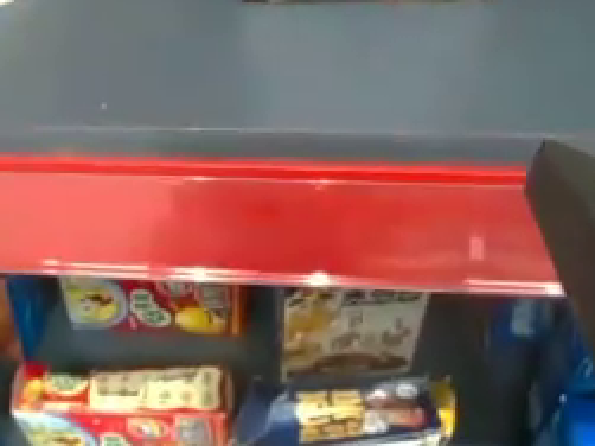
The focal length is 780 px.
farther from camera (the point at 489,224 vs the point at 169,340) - The point at 169,340
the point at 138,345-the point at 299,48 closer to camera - The point at 299,48
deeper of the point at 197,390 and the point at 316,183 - The point at 197,390
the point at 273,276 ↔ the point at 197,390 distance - 27 cm
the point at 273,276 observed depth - 23 cm
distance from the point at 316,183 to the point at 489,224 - 5 cm
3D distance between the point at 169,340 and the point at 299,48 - 37 cm
